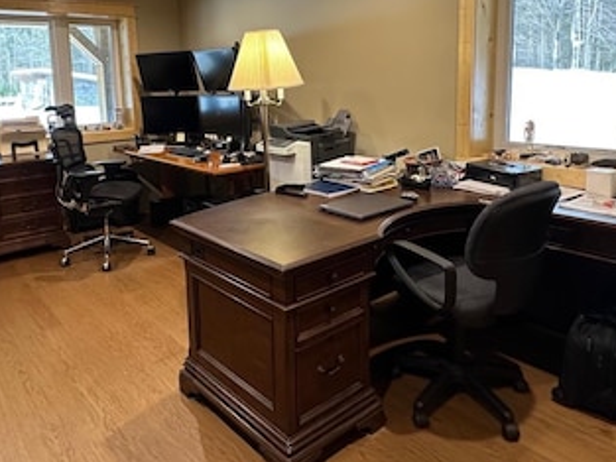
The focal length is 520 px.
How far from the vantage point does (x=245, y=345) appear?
2.03 meters

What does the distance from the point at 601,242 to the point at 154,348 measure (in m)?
2.13

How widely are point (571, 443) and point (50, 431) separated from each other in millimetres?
2045

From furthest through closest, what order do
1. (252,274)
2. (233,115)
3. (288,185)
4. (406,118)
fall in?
(233,115) > (406,118) > (288,185) > (252,274)

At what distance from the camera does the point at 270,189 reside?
3.03m

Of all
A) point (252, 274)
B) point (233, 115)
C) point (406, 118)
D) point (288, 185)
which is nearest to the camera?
point (252, 274)

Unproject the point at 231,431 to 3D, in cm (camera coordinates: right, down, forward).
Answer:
(-32, 78, 220)

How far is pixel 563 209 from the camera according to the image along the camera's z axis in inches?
91.4

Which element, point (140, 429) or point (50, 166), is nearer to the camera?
point (140, 429)

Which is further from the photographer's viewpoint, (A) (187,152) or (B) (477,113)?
(A) (187,152)

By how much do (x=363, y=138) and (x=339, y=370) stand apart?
6.45ft

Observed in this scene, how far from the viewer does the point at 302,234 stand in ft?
6.58

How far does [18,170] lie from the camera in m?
3.89

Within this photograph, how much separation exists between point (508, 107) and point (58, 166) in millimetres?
3299

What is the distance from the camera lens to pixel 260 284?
1.86m

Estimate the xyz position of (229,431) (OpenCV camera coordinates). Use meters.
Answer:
(-0.33, 0.78, 2.20)

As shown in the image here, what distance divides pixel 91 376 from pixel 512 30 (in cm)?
290

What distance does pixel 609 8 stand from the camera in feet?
8.35

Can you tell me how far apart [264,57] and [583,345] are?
1992 millimetres

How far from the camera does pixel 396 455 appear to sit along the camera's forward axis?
2.11 metres

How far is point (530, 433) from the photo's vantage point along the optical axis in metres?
2.25

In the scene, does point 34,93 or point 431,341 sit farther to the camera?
point 34,93

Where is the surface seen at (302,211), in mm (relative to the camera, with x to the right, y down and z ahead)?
(-39, -103, 2322)
